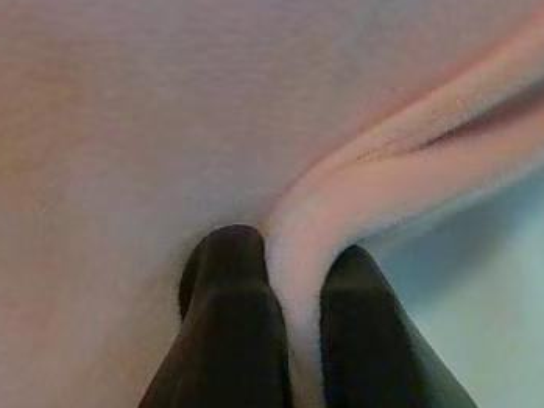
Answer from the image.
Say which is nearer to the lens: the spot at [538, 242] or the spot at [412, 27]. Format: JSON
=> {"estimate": "spot at [412, 27]"}
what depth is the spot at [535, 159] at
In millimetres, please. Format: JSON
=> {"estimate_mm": 108}
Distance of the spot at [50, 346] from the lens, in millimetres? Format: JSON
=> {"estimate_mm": 88}
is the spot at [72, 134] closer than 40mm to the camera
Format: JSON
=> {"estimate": false}
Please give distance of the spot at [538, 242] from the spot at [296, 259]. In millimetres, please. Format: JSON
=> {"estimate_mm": 76}
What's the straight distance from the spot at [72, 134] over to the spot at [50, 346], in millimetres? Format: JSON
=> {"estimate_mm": 30}
